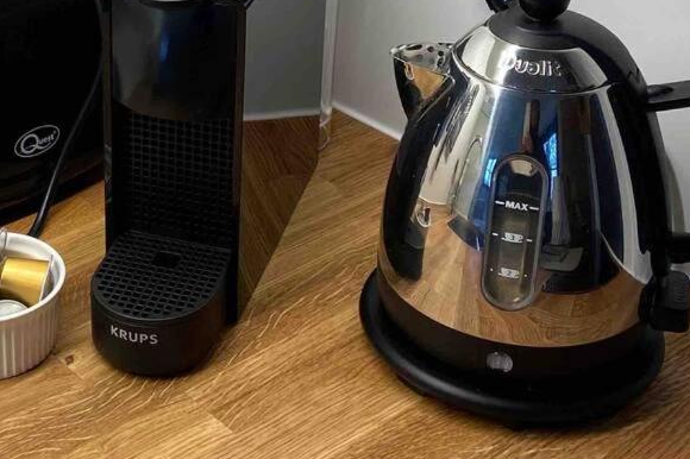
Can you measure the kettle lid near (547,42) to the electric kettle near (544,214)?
From the kettle lid near (547,42) to the electric kettle near (544,214) it is 9.4 centimetres.
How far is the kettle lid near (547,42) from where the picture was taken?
The kettle lid near (547,42) appears at a camera distance of 115.1 centimetres.
